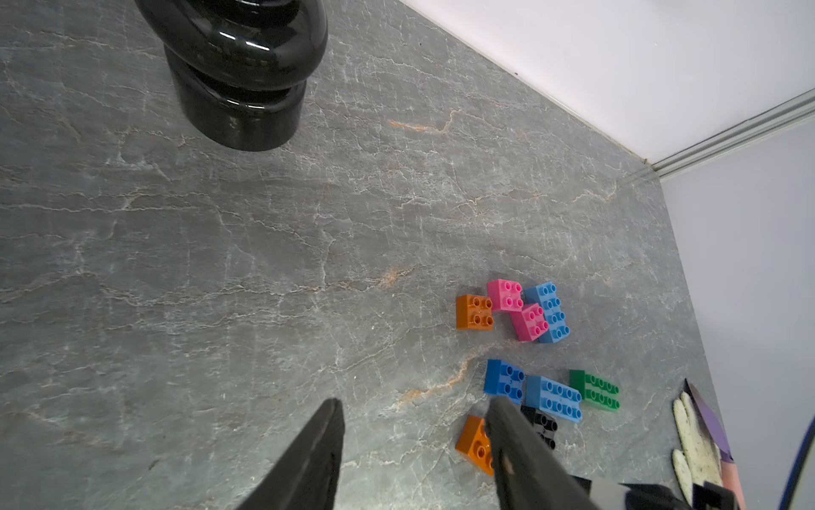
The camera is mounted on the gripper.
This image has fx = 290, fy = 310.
The in-plane displacement between the gripper axis and the glossy black pot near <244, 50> amounts to 3.8 inches to the left and 4.3 inches up.
The left/right gap between the gripper fingers and the orange brick near <473, 447> measures 2.2 inches to the right.
The approach depth from the fingertips to the glossy black pot is about 5.3 inches.
The side-to-side move that centers the gripper on the pink brick near <502, 289> is 4.0 inches to the right.
In my own camera frame, to point at the orange brick near <473, 447> I have to go down.
In the pointing direction, the distance still to close between the jaws and the pink brick near <502, 289> is 8.0 inches.
